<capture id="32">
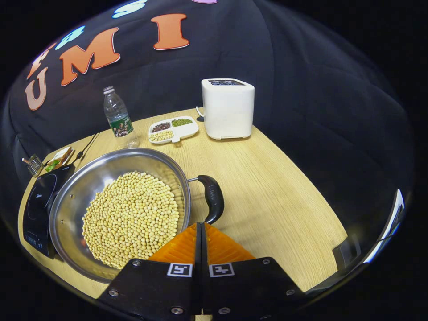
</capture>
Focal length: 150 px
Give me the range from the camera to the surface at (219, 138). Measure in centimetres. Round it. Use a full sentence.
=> The z-distance from the camera to the surface at (219, 138) is 38 cm.
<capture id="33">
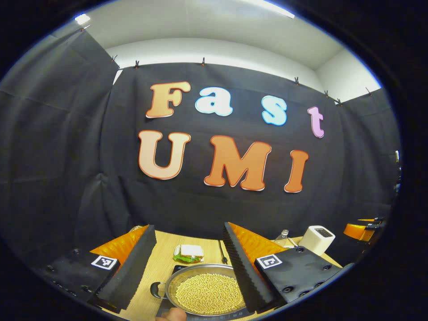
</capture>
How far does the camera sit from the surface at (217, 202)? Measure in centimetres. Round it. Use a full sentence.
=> The surface at (217, 202) lies at roughly 83 cm from the camera.
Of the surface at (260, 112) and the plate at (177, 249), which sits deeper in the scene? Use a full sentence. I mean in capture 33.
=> Comparing how far the surface at (260, 112) and the plate at (177, 249) are from the camera, the farther is the surface at (260, 112).
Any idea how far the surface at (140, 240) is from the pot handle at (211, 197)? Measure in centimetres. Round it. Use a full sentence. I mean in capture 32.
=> From the surface at (140, 240) to the pot handle at (211, 197) it is 14 cm.
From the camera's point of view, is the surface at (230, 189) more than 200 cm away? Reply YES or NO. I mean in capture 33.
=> NO
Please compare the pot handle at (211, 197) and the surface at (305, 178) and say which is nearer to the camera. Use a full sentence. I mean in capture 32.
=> Between the pot handle at (211, 197) and the surface at (305, 178), the one that comes first in depth is the pot handle at (211, 197).
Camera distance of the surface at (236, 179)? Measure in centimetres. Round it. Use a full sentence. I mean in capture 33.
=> From where the picture was taken, the surface at (236, 179) is about 84 cm away.
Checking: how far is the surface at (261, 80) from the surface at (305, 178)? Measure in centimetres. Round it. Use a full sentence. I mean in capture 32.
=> Between the surface at (261, 80) and the surface at (305, 178), the distance is 69 cm.
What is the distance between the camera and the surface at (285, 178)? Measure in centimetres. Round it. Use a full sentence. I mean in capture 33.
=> Looking through the camera, the surface at (285, 178) is about 87 cm away.
